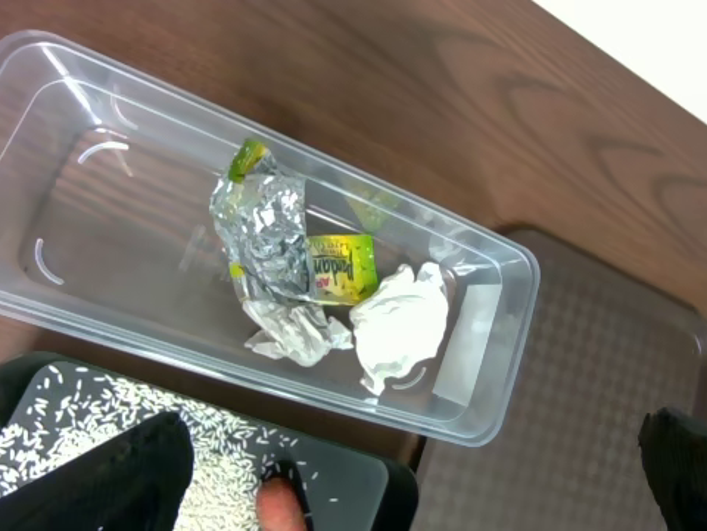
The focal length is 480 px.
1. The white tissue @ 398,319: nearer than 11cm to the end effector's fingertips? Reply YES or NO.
NO
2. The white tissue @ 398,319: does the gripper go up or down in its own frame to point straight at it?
down
